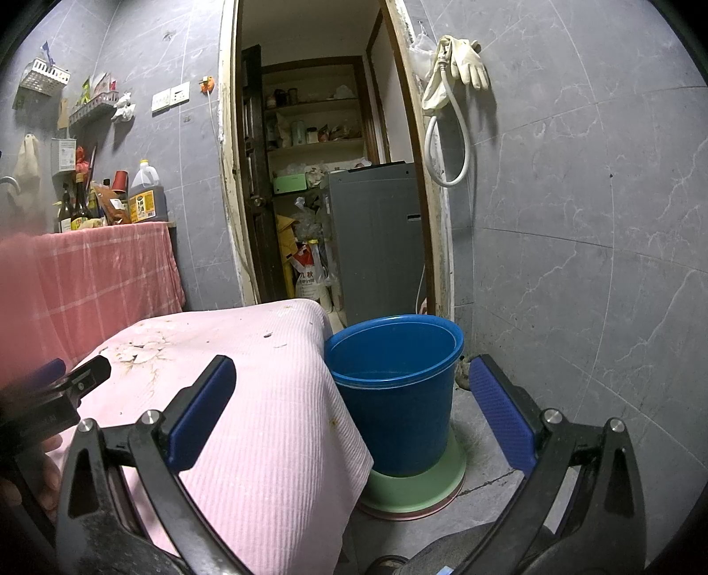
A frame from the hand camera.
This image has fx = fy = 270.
real distance the spot at pixel (136,334) to the spot at pixel (408,247): 1.19m.
the spot at pixel (385,161) observed depth: 1.93m.
nearer item, the spot at pixel (408,247) vs the spot at pixel (162,244): The spot at pixel (162,244).
range to the spot at pixel (136,334): 0.42m.
closest between the spot at pixel (310,92) and the spot at pixel (263,353): The spot at pixel (263,353).
the spot at pixel (253,154) distance from lens: 1.52m.
true distance the spot at pixel (263,353) to the spot at pixel (385,161): 1.94m.
the spot at pixel (162,244) → the spot at pixel (253,154) length: 1.07m.
